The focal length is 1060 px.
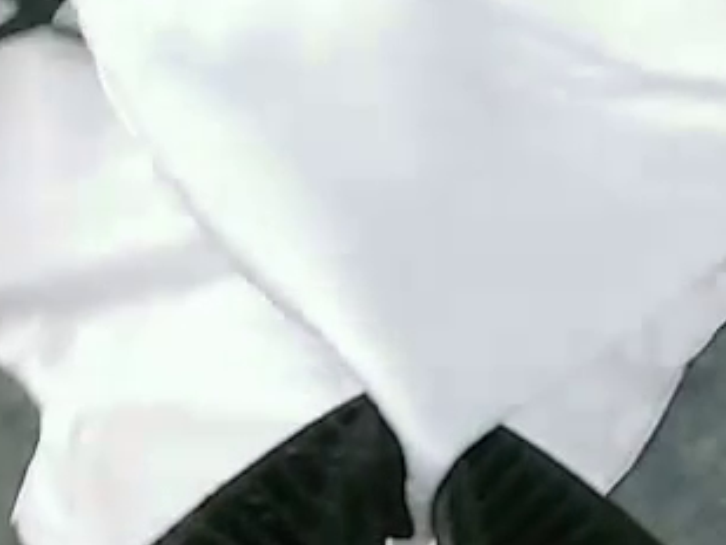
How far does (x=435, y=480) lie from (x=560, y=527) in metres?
0.024

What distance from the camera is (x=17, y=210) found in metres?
0.250

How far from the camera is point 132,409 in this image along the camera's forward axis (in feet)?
0.831

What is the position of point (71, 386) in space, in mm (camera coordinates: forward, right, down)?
(257, -69, 27)

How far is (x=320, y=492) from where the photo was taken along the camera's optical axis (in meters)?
0.115

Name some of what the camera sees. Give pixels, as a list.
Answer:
- white shirt (478, 139)

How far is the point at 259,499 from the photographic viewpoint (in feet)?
0.370

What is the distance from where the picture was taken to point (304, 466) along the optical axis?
11.9 cm

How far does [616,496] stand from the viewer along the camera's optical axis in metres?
0.268

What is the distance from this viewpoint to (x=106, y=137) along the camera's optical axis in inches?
9.74

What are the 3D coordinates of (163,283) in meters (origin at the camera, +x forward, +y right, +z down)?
(0.249, -0.046, 0.003)

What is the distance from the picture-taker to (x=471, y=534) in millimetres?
110
